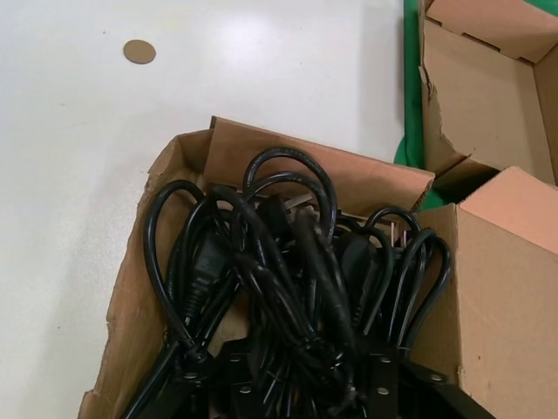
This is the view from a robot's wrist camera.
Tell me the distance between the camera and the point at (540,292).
29.7cm
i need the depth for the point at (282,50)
33.9cm
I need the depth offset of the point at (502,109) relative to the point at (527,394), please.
14.8cm
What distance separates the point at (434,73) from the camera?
37.8cm
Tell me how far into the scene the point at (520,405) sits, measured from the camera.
23.8cm
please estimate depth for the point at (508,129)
38.6cm
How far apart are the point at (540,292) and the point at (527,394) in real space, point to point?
9.4cm
